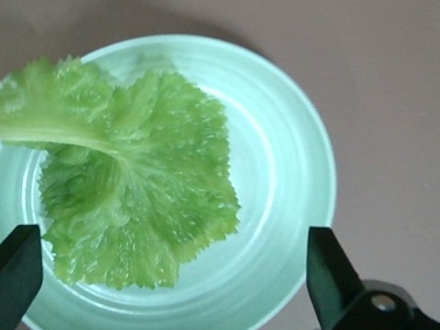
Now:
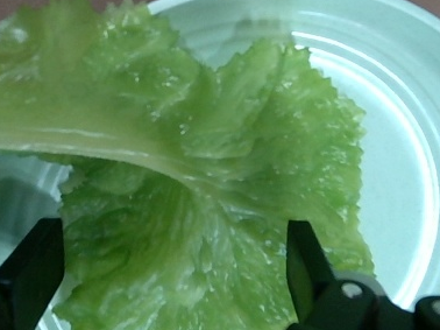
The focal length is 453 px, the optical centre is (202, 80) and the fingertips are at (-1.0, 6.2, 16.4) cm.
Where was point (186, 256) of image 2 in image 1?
[115, 196]
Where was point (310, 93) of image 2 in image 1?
[188, 97]
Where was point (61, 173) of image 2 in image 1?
[41, 156]
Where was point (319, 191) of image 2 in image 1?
[201, 157]
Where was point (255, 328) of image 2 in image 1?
[166, 241]
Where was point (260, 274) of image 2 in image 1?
[169, 211]
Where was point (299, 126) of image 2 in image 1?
[184, 118]
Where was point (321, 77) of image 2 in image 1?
[194, 87]
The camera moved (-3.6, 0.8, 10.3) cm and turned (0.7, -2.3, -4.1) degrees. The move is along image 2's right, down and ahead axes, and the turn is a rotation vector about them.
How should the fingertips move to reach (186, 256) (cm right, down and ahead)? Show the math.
Match in image 1: (115, 196)
Lens distortion: small
Corrected for the turn = (115, 196) rotated by (-0.7, 2.3, 4.1) degrees = (125, 195)
Disparity in x = 125 - 186 = -61 px
Pixels from centre = 125 - 202 = -77 px
Depth = (focal length * move right - pixels from centre * move ahead) / disparity = (453 * (-3.6) - (-77) * 10.3) / (-61) = (-1630.8 - (-793.1)) / (-61) = -837.7 / (-61) = 13.7 cm
Right of the camera = (x - centre x) * depth / focal length = (186 - 202) * 13.7 / 453 = -0.5 cm
Down from the camera = (y - centre y) * depth / focal length = (256 - 80) * 13.7 / 453 = 5.3 cm
Offset = (right, down, depth) - fingertips = (-0.5, 5.3, 13.7) - (-1.0, 6.2, 16.4) = (0.5, -0.9, -2.7) cm
Between the fingers? maybe
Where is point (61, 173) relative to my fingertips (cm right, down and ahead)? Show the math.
Match in image 1: (41, 156)
Lens distortion: small
Corrected for the turn = (41, 156) rotated by (-0.7, 2.3, 4.1) degrees = (56, 150)
Disparity in y = 150 - 173 = -23 px
Pixels from centre = 150 - 80 = 70 px
Depth = (focal length * move down - pixels from centre * move ahead) / disparity = (453 * 0.8 - 70 * 10.3) / (-23) = (362.4 - 721) / (-23) = -358.6 / (-23) = 15.6 cm
Right of the camera = (x - centre x) * depth / focal length = (61 - 202) * 15.6 / 453 = -4.9 cm
Down from the camera = (y - centre y) * depth / focal length = (173 - 80) * 15.6 / 453 = 3.2 cm
Offset = (right, down, depth) - fingertips = (-4.9, 3.2, 15.6) - (-1.0, 6.2, 16.4) = (-3.9, -3.0, -0.8) cm
Between the fingers? no
